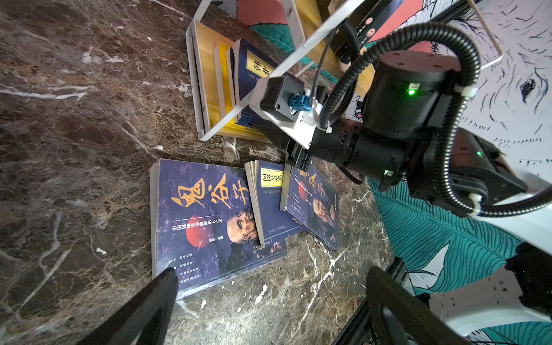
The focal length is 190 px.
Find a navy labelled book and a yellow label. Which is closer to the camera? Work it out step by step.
Navy labelled book: at (204, 229), depth ~ 25.2 cm
Yellow label: at (271, 176), depth ~ 35.8 cm
Comparison: 25.2 < 35.8
Closer: navy labelled book
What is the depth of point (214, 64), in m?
0.333
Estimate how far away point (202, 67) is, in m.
0.314
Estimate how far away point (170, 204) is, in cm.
22.5
